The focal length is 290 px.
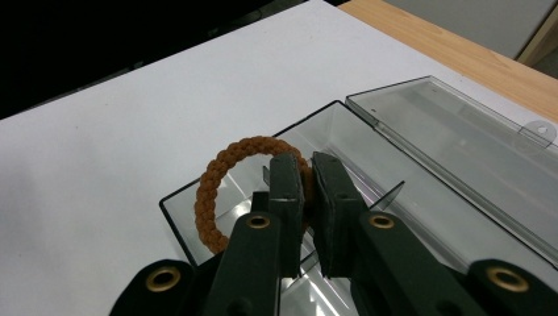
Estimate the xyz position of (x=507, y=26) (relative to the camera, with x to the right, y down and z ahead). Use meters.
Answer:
(0.863, -0.493, 1.071)

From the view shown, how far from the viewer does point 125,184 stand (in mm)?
203

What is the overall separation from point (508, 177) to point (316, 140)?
0.443ft

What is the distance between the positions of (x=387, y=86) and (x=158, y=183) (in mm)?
207

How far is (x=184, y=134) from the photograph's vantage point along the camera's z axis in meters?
0.23

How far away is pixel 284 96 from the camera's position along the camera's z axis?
25.4cm

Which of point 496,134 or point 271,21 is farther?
point 271,21

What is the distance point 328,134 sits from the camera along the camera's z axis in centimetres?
20.3

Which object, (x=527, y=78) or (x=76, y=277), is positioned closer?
(x=76, y=277)

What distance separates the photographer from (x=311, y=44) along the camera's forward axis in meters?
0.30

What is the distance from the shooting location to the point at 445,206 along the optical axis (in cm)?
15.2

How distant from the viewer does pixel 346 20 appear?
0.33 meters

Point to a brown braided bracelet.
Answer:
(216, 179)

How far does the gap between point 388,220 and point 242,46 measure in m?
0.28

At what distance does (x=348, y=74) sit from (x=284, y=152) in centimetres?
19.3

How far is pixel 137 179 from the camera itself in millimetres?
206

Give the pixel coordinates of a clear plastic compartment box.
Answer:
(407, 217)

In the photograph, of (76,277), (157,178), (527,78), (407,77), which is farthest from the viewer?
(527,78)

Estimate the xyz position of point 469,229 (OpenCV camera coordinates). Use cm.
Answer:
(9.8, 3.7, 14.6)
